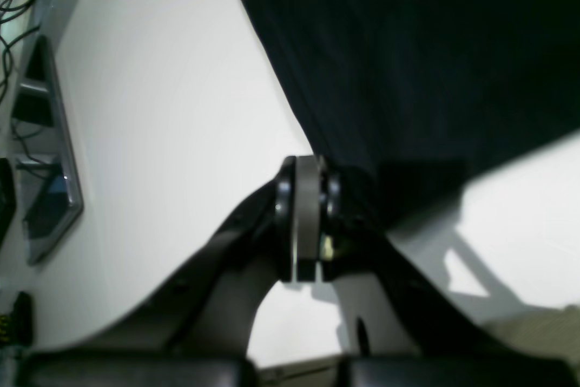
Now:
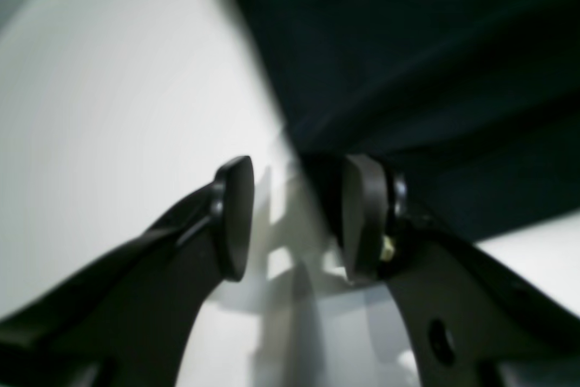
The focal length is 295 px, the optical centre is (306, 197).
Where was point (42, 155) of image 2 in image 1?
[118, 72]
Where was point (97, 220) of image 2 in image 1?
[152, 99]
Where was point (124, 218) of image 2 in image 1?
[165, 91]
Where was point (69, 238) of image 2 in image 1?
[139, 118]
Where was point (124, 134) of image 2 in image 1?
[159, 37]
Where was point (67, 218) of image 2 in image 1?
[136, 106]
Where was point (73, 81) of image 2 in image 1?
[128, 15]
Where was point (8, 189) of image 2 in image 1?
[104, 102]
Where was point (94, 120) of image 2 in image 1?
[142, 36]
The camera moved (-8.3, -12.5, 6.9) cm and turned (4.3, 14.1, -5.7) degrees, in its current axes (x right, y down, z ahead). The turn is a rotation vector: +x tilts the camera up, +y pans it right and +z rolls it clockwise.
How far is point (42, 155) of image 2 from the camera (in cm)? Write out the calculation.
Match in image 1: (118, 72)
Lens distortion: small
With the camera's turn undone = (118, 72) rotated by (-4.3, -14.1, 5.7) degrees = (20, 49)
Shift in y = 49 - 155 = -106 px
Pixels from centre = 49 - 197 = -148 px
Depth = (focal length * move down - pixels from centre * move ahead) / shift = (295 * (-12.5) - (-148) * 6.9) / (-106) = (-3687.5 - (-1021.2)) / (-106) = -2666.3 / (-106) = 25.2 cm
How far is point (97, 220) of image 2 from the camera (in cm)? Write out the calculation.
Match in image 1: (152, 99)
Lens distortion: small
With the camera's turn undone = (152, 99) rotated by (-4.3, -14.1, 5.7) degrees = (62, 87)
Shift in y = 87 - 220 = -133 px
Pixels from centre = 87 - 197 = -110 px
Depth = (focal length * move down - pixels from centre * move ahead) / shift = (295 * (-12.5) - (-110) * 6.9) / (-133) = (-3687.5 - (-759)) / (-133) = -2928.5 / (-133) = 22.0 cm
